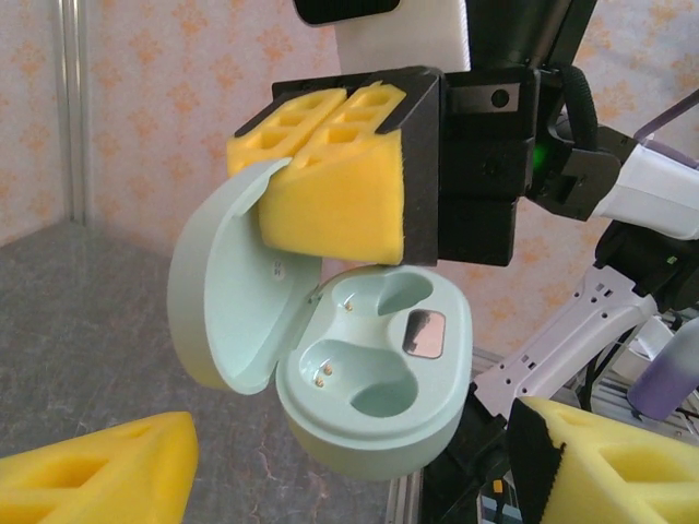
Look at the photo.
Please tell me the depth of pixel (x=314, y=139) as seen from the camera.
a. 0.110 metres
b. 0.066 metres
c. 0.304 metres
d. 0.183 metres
a.

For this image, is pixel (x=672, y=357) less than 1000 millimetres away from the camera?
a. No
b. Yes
b.

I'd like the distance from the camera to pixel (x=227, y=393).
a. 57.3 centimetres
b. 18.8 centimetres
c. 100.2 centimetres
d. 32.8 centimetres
a.

